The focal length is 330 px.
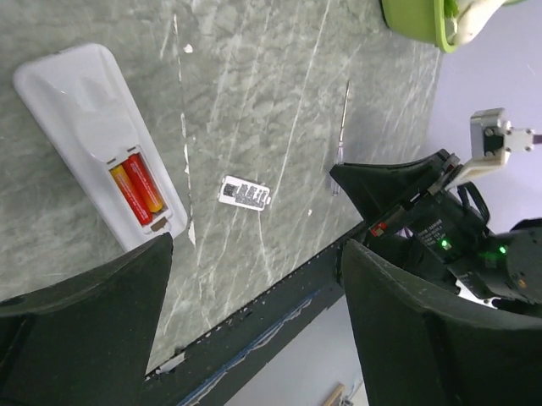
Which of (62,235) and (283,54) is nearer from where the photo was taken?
(62,235)

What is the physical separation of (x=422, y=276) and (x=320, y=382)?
30.1 centimetres

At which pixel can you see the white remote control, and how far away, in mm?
(94, 139), 175 mm

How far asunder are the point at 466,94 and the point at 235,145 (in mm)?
589

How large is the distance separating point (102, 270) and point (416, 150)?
2.218ft

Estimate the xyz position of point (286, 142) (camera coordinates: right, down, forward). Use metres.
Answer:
(0.017, -0.064, 0.337)

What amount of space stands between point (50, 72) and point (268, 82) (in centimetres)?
17.5

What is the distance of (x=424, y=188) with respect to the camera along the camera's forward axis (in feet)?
1.033

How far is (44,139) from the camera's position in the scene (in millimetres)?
176

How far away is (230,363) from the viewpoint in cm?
36.8

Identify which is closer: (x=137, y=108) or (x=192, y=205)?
(x=137, y=108)

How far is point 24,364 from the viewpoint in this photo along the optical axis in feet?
0.199

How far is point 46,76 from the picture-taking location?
0.156m

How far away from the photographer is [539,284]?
0.792 ft

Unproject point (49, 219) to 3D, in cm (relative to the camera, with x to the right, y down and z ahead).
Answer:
(-12.7, 0.8, 18.9)

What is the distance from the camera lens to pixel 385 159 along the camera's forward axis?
1.824 feet

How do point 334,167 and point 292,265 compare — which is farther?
point 292,265

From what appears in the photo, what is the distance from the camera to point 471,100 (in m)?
0.654
